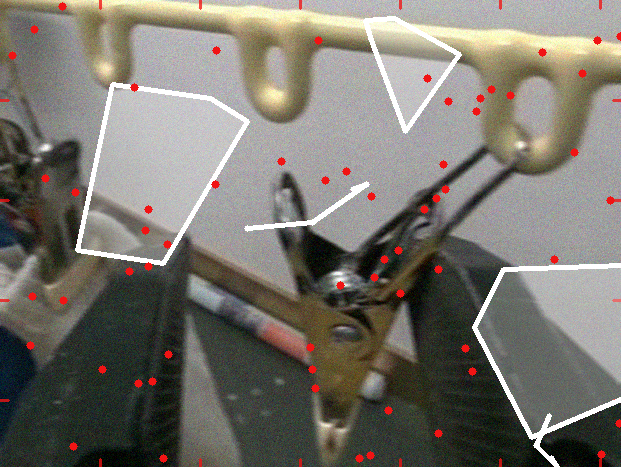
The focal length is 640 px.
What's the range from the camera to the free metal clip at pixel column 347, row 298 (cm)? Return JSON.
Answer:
{"estimate_cm": 9.9}
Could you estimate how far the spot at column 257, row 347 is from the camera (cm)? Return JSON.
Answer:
{"estimate_cm": 120.6}
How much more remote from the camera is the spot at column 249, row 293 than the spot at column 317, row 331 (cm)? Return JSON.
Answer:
{"estimate_cm": 114.2}
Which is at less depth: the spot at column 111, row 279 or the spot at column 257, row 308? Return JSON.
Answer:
{"estimate": "spot at column 111, row 279"}
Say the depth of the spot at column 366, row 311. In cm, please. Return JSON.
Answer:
{"estimate_cm": 9.8}
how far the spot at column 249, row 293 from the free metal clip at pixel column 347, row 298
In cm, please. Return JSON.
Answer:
{"estimate_cm": 115.9}
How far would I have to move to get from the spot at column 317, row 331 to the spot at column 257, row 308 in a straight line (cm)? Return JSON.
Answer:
{"estimate_cm": 115.9}
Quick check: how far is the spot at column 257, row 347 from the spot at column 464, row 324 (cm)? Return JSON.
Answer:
{"estimate_cm": 115.0}
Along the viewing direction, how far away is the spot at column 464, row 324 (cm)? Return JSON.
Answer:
{"estimate_cm": 8.1}
